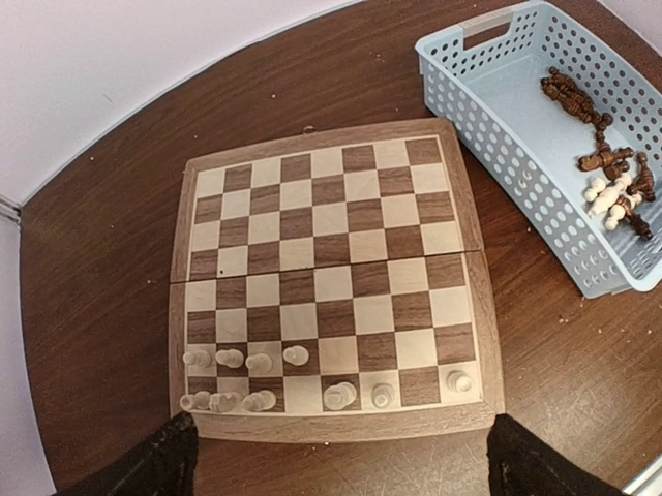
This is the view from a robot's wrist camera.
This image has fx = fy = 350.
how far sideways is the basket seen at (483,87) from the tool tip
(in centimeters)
Roughly 16.2cm right for the basket seen at (483,87).

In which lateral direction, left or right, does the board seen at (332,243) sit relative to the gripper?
The answer is left.

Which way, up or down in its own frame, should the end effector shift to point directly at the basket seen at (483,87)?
Move up.

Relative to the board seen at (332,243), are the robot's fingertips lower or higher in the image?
In the image, the robot's fingertips appear lower than the board seen at (332,243).

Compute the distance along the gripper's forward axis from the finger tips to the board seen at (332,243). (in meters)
That'd be 0.213m.

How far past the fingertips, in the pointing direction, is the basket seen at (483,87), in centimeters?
34.1cm.

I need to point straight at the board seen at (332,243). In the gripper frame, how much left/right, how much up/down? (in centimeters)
The gripper should go 1.0cm left and 2.4cm down.

